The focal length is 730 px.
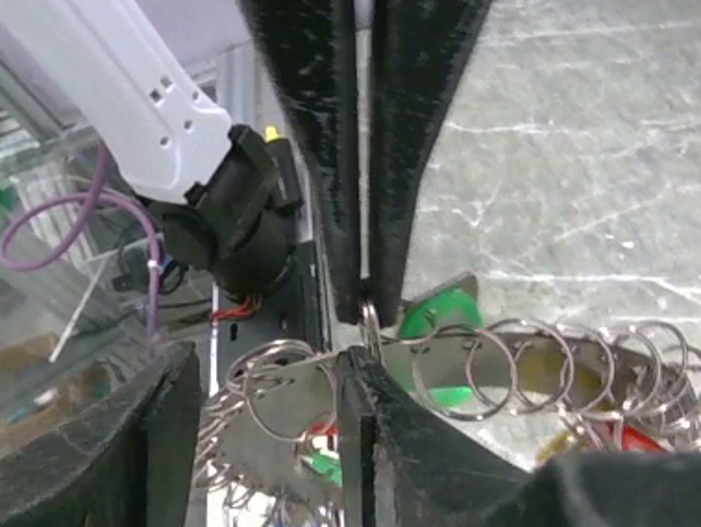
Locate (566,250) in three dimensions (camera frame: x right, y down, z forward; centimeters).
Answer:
(14.7, -0.9, 50.7)

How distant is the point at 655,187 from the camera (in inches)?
20.12

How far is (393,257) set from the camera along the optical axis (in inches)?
5.50

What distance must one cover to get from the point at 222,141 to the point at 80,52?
4.34 inches

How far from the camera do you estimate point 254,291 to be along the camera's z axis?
548 mm

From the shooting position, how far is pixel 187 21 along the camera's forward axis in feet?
2.387

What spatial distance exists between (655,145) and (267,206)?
0.279m

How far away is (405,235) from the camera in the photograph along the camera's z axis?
0.137m

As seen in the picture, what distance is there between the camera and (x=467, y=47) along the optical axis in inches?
4.33

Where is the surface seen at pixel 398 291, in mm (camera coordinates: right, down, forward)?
(9, 6, 147)

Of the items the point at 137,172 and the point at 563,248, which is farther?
the point at 563,248

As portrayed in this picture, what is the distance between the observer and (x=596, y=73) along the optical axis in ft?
1.911

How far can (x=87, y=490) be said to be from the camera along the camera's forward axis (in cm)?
7.2

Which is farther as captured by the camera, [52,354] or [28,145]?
[28,145]

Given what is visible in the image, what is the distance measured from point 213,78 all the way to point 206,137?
1.093 ft

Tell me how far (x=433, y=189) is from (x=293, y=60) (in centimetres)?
46.9

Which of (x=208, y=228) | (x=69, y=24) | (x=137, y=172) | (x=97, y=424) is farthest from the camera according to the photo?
(x=208, y=228)

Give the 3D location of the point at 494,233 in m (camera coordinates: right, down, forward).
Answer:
(0.103, -0.021, 0.533)

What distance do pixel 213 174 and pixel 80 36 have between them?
0.126 m

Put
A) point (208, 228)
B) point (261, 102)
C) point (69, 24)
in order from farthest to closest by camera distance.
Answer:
point (261, 102) > point (208, 228) > point (69, 24)

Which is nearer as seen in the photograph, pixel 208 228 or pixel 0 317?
pixel 208 228

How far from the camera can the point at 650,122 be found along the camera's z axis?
541 mm

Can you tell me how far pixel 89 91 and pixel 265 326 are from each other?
8.87 inches
